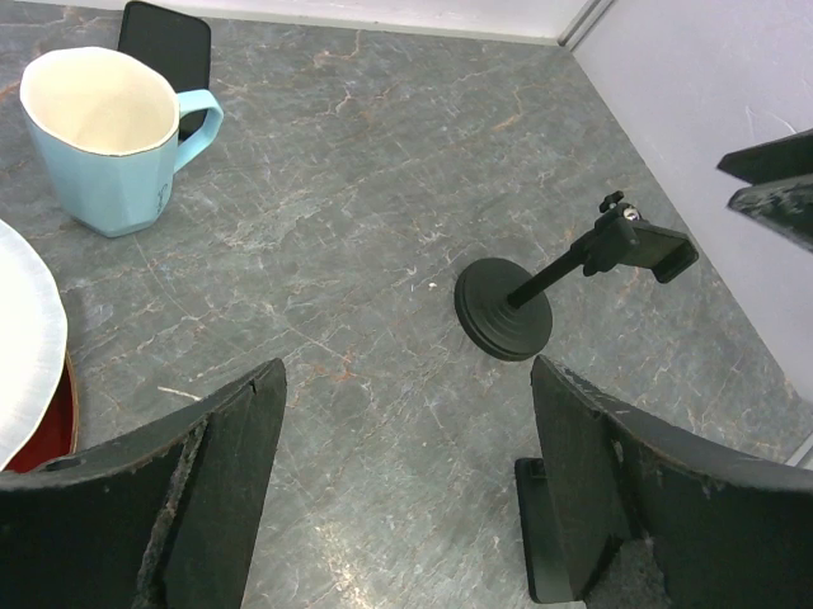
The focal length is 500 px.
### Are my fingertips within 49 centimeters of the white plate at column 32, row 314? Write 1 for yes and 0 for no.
1

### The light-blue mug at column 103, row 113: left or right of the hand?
left

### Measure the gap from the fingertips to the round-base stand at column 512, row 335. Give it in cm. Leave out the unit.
35.3

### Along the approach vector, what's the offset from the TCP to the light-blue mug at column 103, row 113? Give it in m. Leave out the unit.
0.232

